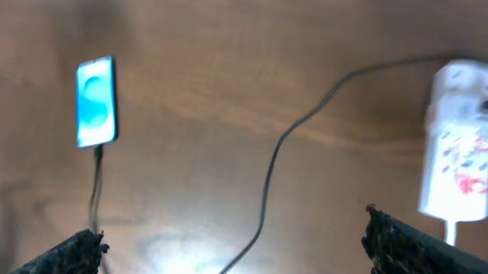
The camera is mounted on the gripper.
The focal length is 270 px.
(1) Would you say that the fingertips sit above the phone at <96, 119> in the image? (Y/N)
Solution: N.
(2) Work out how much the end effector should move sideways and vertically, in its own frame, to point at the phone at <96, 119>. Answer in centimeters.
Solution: The gripper should go 22.1 centimeters left and 7.9 centimeters down.
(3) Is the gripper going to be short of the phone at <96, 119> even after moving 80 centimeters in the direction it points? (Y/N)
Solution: N
